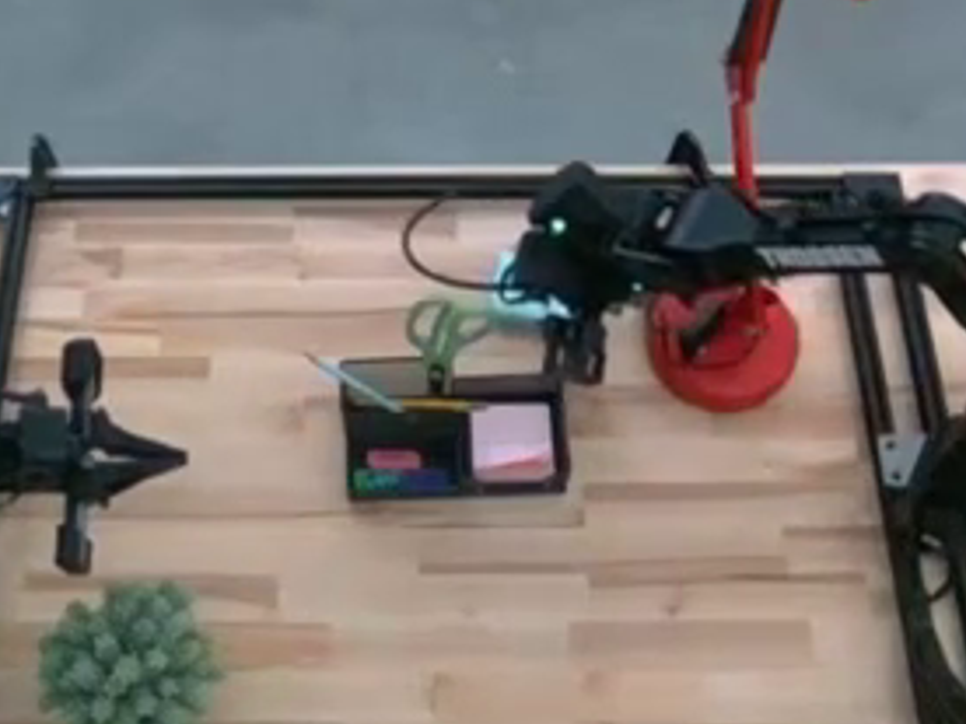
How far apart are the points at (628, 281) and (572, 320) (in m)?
0.109
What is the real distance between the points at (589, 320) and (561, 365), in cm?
5.4
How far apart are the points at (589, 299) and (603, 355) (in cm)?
5.6
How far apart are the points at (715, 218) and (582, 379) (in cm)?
21.8
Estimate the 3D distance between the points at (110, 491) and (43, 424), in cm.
11.3
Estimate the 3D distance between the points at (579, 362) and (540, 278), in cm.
8.6
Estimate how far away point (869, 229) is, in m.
0.743
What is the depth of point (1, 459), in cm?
86.6
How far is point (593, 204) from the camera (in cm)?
88.7
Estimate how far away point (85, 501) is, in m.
0.887
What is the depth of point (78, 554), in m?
0.853
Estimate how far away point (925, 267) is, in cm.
71.5
